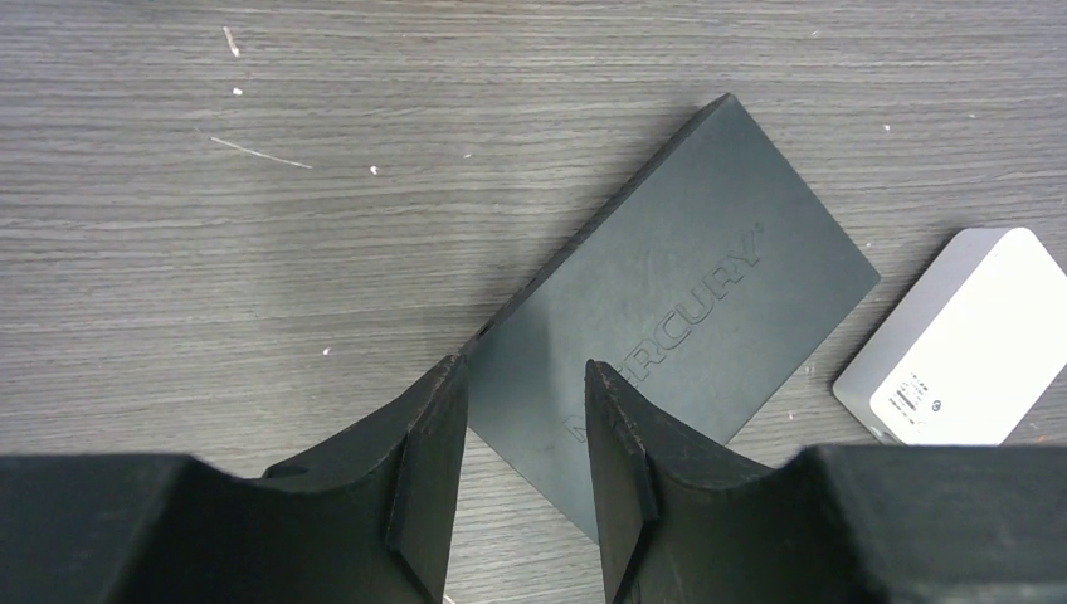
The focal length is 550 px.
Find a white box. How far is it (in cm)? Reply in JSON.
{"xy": [946, 378], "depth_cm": 22.9}
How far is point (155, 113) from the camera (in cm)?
19.6
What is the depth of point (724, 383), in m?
0.21
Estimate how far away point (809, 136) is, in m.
0.24
